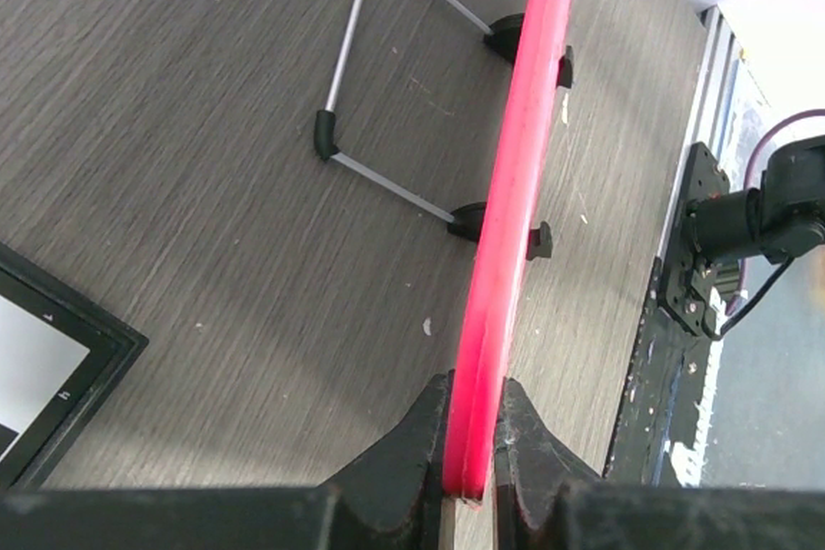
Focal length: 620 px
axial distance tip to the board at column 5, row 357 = 4.4 cm
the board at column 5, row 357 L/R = Left
